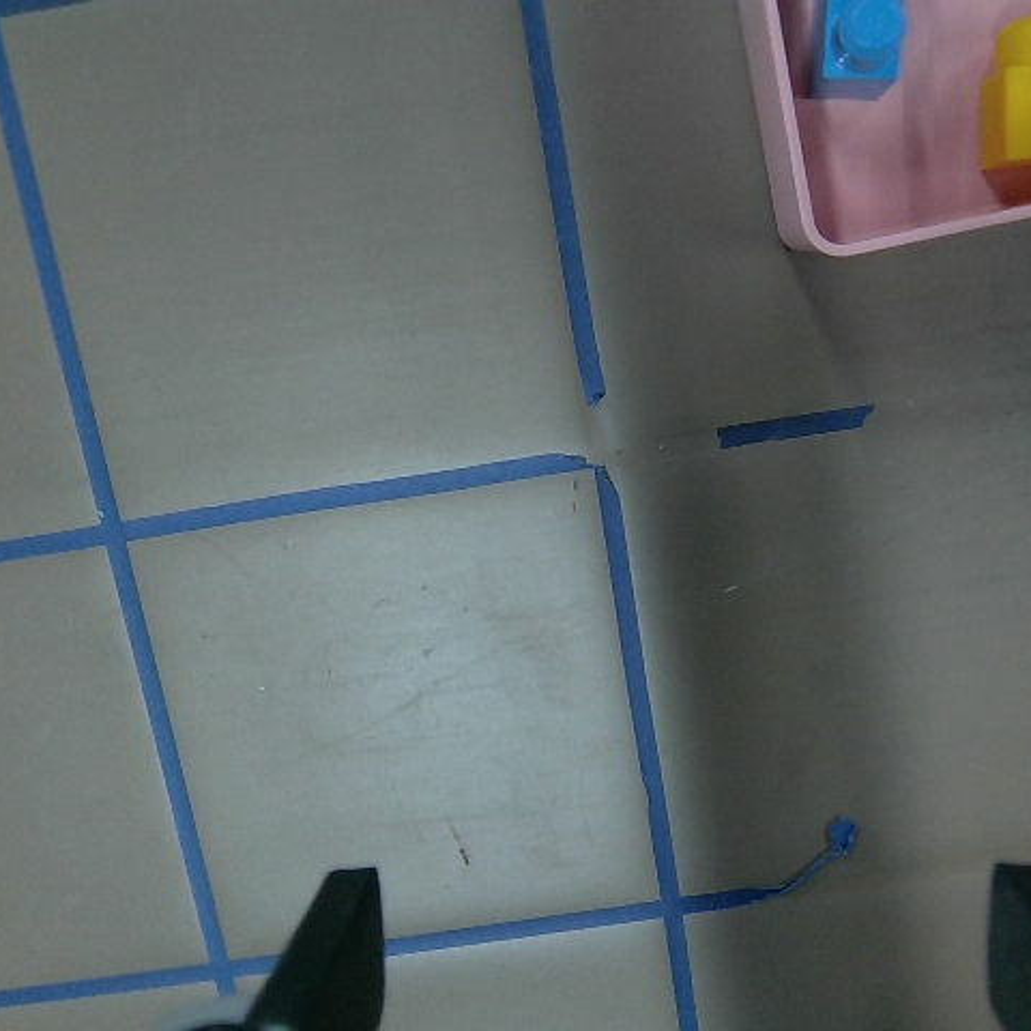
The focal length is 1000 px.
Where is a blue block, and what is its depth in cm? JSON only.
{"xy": [862, 33], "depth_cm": 38.7}
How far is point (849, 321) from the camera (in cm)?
46.4
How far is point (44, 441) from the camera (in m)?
0.47
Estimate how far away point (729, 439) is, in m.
0.47
